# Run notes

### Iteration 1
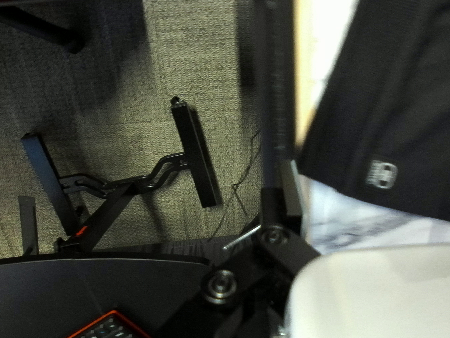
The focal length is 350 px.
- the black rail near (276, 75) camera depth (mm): 197

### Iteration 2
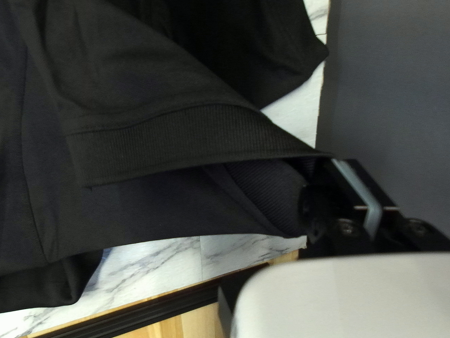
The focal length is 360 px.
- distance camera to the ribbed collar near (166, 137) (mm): 149
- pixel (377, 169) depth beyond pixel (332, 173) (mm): 287

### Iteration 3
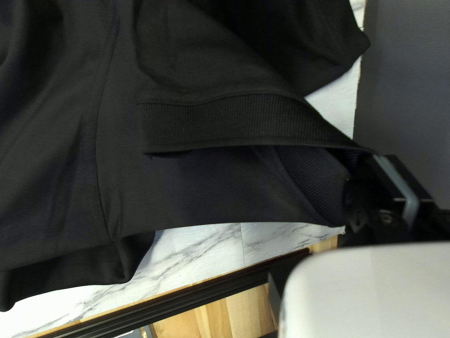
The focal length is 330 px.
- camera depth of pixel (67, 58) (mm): 274

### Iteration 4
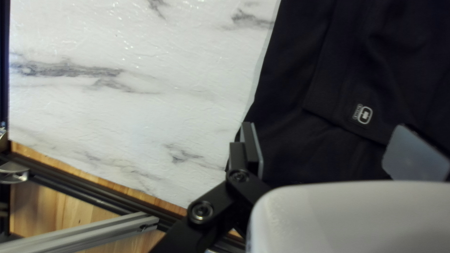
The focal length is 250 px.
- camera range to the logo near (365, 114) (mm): 232
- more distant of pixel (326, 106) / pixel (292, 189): pixel (326, 106)
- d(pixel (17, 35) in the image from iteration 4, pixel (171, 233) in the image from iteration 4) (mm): 321
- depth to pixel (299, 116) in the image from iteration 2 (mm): 414
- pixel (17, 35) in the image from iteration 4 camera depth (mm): 282
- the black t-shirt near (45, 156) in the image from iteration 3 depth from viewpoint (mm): 274
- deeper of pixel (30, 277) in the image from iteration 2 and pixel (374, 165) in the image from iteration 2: pixel (374, 165) in the image from iteration 2
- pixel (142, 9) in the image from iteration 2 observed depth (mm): 294
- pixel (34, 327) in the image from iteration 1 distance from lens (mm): 531
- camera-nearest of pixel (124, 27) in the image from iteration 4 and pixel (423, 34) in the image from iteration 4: pixel (423, 34) in the image from iteration 4
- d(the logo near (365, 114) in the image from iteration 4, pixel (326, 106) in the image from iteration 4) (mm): 37
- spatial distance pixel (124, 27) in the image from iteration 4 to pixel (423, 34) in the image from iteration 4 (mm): 284
